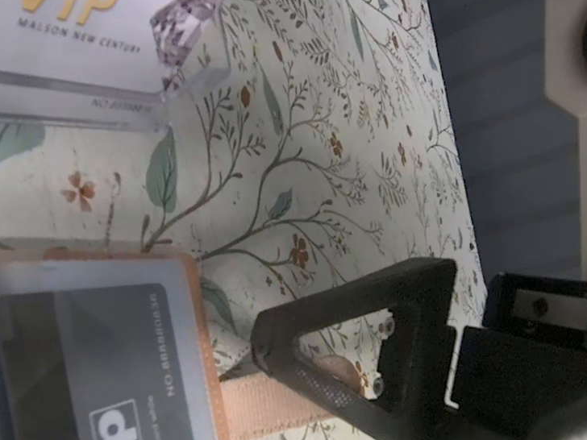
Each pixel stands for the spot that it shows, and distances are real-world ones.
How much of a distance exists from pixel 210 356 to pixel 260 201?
0.281 ft

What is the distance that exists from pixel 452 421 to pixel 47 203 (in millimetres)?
143

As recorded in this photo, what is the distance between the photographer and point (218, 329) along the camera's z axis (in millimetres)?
190

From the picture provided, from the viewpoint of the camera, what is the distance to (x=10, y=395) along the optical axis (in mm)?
103

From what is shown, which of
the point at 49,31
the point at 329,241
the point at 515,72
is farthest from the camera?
the point at 515,72

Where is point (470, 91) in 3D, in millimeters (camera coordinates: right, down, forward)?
(200, -131, 685)

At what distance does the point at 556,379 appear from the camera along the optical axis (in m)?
0.161

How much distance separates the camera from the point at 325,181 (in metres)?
0.304

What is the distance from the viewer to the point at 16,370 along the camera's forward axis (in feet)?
0.348

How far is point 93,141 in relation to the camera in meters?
0.161

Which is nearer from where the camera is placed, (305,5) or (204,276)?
(204,276)

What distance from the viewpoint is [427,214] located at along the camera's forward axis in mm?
472

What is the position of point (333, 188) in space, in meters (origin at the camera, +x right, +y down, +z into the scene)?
(0.020, -0.014, 0.310)

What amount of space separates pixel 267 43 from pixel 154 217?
0.442 ft

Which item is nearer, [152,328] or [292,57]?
[152,328]

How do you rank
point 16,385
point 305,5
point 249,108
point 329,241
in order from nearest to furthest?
1. point 16,385
2. point 249,108
3. point 329,241
4. point 305,5

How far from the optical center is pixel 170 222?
0.599 ft

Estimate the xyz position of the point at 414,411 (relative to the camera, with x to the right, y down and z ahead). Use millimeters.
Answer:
(41, 62, 182)

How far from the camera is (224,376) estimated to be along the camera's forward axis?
185 millimetres

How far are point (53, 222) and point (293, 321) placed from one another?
7.2cm

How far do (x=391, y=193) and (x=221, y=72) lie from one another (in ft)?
0.668

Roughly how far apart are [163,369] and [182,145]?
0.270ft
